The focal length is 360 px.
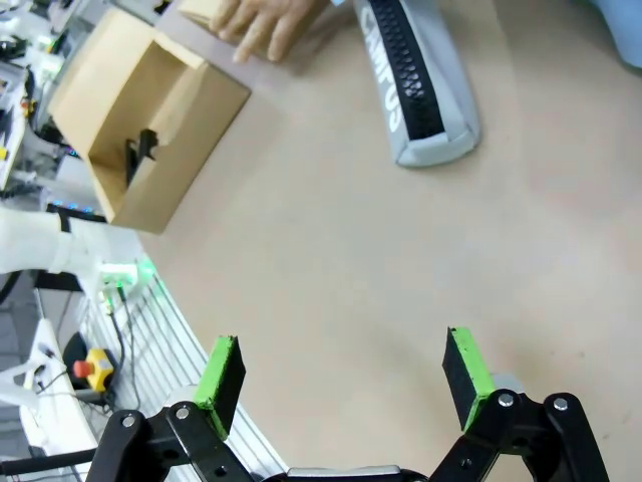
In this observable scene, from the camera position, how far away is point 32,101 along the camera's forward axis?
60.18 inches

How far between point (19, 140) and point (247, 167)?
1967 millimetres

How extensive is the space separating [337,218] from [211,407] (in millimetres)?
277

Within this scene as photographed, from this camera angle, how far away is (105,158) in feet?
1.738

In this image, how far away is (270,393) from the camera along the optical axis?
0.374 meters

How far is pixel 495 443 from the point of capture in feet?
0.247

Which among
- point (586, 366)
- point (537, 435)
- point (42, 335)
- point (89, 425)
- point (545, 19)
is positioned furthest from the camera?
point (42, 335)

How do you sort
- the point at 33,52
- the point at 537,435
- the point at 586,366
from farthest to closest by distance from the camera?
the point at 33,52 > the point at 586,366 > the point at 537,435

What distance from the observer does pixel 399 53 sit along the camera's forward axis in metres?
0.254

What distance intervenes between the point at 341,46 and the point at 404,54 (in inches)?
6.38

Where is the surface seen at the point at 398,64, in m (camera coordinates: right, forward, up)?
(0.061, 0.255, 0.143)

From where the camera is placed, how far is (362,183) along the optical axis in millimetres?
352

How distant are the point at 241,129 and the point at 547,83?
0.355 meters

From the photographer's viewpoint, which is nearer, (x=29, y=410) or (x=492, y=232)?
(x=492, y=232)

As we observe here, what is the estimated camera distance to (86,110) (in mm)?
499

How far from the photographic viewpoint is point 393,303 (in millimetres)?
322

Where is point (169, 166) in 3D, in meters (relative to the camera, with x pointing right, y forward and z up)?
(-0.191, 0.428, 0.105)

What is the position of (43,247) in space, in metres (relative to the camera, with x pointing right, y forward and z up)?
(-0.509, 0.540, 0.003)

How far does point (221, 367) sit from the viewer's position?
4.57 inches

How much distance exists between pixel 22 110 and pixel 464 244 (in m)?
2.397

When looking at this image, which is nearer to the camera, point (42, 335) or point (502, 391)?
point (502, 391)

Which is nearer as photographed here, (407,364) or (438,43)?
(438,43)

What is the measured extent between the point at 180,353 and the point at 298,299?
39.8cm
